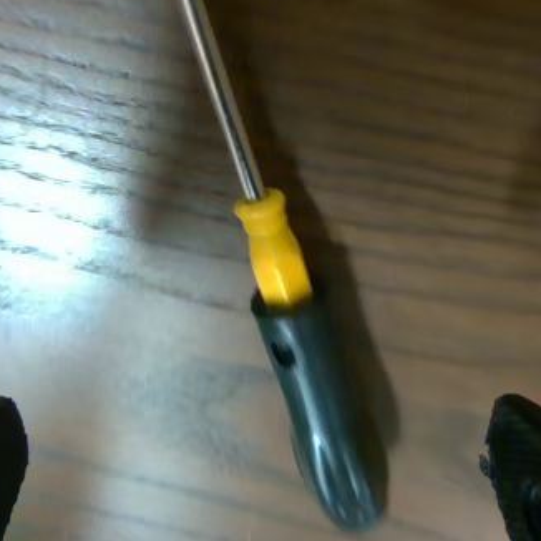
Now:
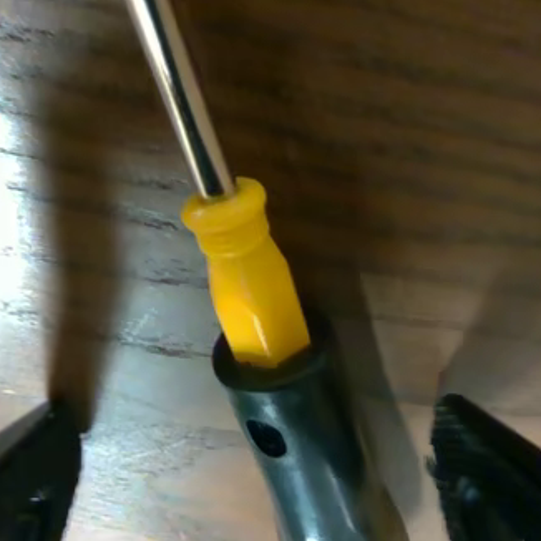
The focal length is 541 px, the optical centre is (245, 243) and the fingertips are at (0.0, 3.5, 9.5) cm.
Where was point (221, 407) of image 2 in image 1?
[255, 347]
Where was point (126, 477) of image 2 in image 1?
[186, 404]
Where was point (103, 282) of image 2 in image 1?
[180, 257]
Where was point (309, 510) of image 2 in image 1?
[311, 407]
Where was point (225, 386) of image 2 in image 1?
[257, 318]
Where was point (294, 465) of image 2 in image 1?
[301, 373]
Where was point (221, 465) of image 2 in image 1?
[253, 396]
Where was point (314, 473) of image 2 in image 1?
[315, 380]
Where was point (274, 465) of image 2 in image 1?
[287, 377]
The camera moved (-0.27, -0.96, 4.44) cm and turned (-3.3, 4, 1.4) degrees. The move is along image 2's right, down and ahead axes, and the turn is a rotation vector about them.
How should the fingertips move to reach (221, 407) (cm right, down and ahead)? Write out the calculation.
Same point in image 1: (255, 347)
Lens distortion: small
Without the rotation = (255, 347) rotated by (3.3, -4, -1.4) degrees = (219, 315)
Shift in y = 315 − 407 = -92 px
Pixels from centre = 315 − 243 = 72 px
Depth = (focal length × move down − pixels from centre × move ahead) / shift = (541 × (-0.96) − 72 × 4.44) / (-92) = (-519.36 − 319.68) / (-92) = -839.04 / (-92) = 9.1 cm
Right of the camera = (x − centre x) × depth / focal length = (221 − 245) × 9.1 / 541 = -0.4 cm
Down from the camera = (y − centre y) × depth / focal length = (407 − 243) × 9.1 / 541 = 2.8 cm
Offset = (right, down, depth) − fingertips = (-0.4, 2.8, 9.1) − (0.0, 3.5, 9.5) = (-0.4, -0.7, -0.4) cm
If I closed now, would that point be between the fingertips? yes
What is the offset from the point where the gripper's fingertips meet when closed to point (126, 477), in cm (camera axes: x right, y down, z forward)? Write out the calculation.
Same point in image 1: (186, 404)
Lens distortion: small
Without the rotation = (186, 404) rotated by (3.3, -4, -1.4) degrees = (152, 374)
Shift in y = 374 − 477 = -103 px
Pixels from centre = 374 − 243 = 131 px
Depth = (focal length × move down − pixels from centre × move ahead) / shift = (541 × (-0.96) − 131 × 4.44) / (-103) = (-519.36 − 581.64) / (-103) = -1101 / (-103) = 10.7 cm
Right of the camera = (x − centre x) × depth / focal length = (126 − 245) × 10.7 / 541 = -2.4 cm
Down from the camera = (y − centre y) × depth / focal length = (477 − 243) × 10.7 / 541 = 4.6 cm
Offset = (right, down, depth) − fingertips = (-2.4, 4.6, 10.7) − (0.0, 3.5, 9.5) = (-2.4, 1.1, 1.2) cm
If I closed now, would that point be between the fingertips? maybe
